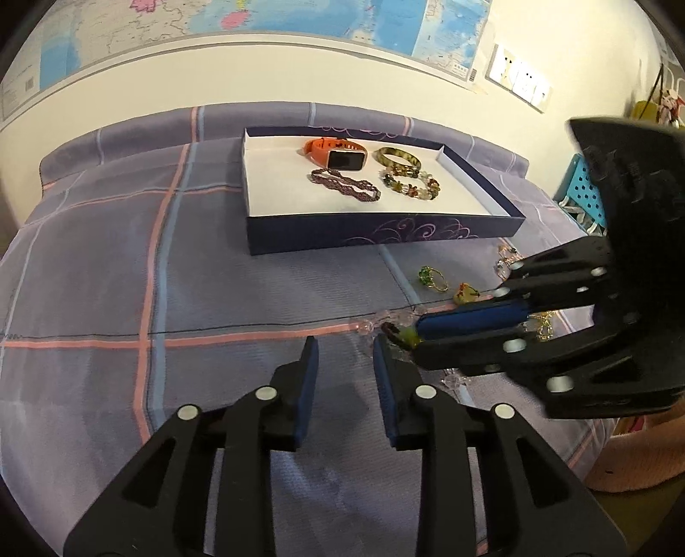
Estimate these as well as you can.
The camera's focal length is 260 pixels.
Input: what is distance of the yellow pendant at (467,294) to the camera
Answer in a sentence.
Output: From the lens, the yellow pendant at (467,294) is about 18cm away.
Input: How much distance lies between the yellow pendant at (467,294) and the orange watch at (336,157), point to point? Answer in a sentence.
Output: Measured in 3D, the distance from the yellow pendant at (467,294) to the orange watch at (336,157) is 19cm.
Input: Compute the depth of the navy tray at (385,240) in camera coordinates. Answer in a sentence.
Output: The camera sees the navy tray at (385,240) at a depth of 21cm.
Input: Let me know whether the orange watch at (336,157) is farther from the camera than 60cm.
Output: No.
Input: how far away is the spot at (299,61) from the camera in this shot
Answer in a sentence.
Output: The estimated depth of the spot at (299,61) from the camera is 28cm.
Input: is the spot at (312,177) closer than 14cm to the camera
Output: No.
